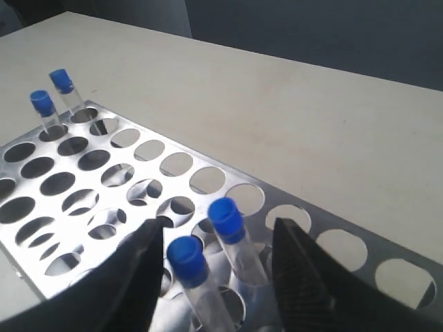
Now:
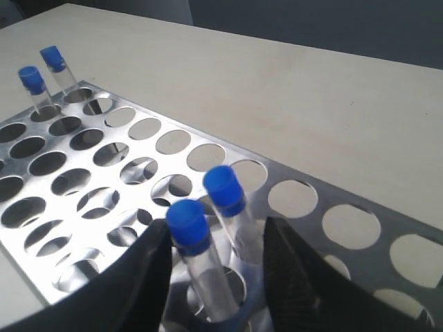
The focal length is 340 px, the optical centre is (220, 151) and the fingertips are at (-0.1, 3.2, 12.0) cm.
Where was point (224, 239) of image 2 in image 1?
[224, 260]
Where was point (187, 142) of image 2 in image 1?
[189, 165]
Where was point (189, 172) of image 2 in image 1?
[192, 195]
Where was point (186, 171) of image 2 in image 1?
[189, 194]
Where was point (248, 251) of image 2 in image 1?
[248, 273]
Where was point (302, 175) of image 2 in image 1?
[298, 200]
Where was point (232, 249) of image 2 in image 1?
[232, 270]
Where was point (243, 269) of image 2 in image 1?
[243, 289]
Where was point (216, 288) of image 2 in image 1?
[213, 310]
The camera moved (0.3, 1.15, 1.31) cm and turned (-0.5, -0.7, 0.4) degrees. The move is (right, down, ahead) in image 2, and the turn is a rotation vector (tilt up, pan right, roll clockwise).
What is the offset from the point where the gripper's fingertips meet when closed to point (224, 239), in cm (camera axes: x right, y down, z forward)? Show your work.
Match in image 1: (224, 260)
Lens distortion: small
Without the rotation = (224, 260) rotated by (0.5, 0.7, -0.4) degrees = (229, 257)
Parallax in y = 257 - 239 = 18 px
Pixels from centre = 257 - 151 = 106 px
Depth = (focal length · move down - pixels from centre · move ahead) / parallax = (340 · 1.15 - 106 · 1.31) / 18 = (391 - 138.86) / 18 = 252.14 / 18 = 14.0 cm
Right of the camera = (x - centre x) · depth / focal length = (224 - 220) · 14.0 / 340 = 0.2 cm
Down from the camera = (y - centre y) · depth / focal length = (239 - 151) · 14.0 / 340 = 3.6 cm
From the fingertips = (right, down, depth) - fingertips = (0.2, 3.6, 14.0) - (-0.1, 3.2, 12.0) = (0.3, 0.4, 2.0) cm
Between the fingers? no
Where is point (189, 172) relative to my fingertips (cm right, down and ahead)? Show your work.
Match in image 1: (192, 195)
Lens distortion: small
Without the rotation = (192, 195) rotated by (0.5, 0.7, -0.4) degrees = (197, 192)
Parallax in y = 192 - 172 = 20 px
Pixels from centre = 192 - 151 = 41 px
Depth = (focal length · move down - pixels from centre · move ahead) / parallax = (340 · 1.15 - 41 · 1.31) / 20 = (391 - 53.71) / 20 = 337.29 / 20 = 16.9 cm
Right of the camera = (x - centre x) · depth / focal length = (189 - 220) · 16.9 / 340 = -1.5 cm
Down from the camera = (y - centre y) · depth / focal length = (172 - 151) · 16.9 / 340 = 1.0 cm
From the fingertips = (right, down, depth) - fingertips = (-1.5, 1.0, 16.9) - (-0.1, 3.2, 12.0) = (-1.4, -2.2, 4.9) cm
Between the fingers? no
